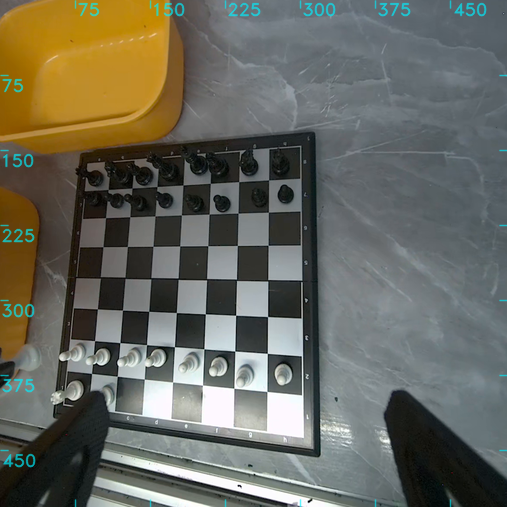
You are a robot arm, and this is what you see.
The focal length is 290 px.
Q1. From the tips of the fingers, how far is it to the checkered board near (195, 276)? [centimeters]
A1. 21.6 cm

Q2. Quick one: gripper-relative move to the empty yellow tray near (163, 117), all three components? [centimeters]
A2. left 8.6 cm; up 5.4 cm; forward 28.1 cm

